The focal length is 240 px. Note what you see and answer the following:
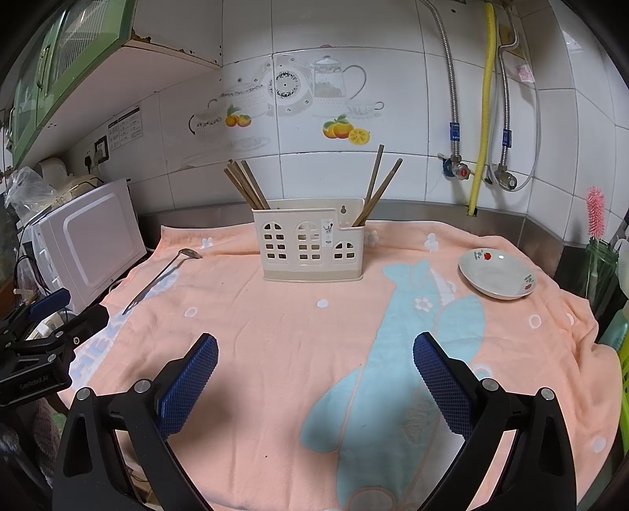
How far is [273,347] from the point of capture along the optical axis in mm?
324

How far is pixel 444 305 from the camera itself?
37.4 centimetres

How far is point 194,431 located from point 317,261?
338 mm

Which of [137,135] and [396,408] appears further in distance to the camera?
[137,135]

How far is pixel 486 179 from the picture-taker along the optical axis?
43.9cm

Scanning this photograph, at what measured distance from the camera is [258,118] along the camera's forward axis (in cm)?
45.9

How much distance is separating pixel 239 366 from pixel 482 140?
63.1 centimetres

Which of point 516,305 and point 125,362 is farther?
point 516,305

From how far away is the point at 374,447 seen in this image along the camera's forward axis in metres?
0.192

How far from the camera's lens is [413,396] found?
9.49 inches

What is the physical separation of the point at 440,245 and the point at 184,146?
68.1 cm

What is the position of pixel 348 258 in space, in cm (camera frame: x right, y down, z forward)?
(6.3, -1.7, 43.4)

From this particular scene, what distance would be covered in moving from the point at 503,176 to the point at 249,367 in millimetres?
613

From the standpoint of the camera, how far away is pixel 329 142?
1.556ft

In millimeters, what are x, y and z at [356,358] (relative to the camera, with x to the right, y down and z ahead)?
(57, 120, 302)

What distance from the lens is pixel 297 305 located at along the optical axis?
403mm

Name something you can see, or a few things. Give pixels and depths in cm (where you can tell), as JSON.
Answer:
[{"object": "small white dish", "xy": [497, 274], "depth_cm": 41.5}, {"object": "white microwave", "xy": [82, 236]}, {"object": "metal slotted spoon", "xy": [147, 288], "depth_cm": 44.4}, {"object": "cream utensil holder", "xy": [310, 246], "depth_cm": 42.3}, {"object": "peach towel", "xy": [275, 334], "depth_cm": 34.6}]

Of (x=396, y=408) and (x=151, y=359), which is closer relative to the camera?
(x=396, y=408)
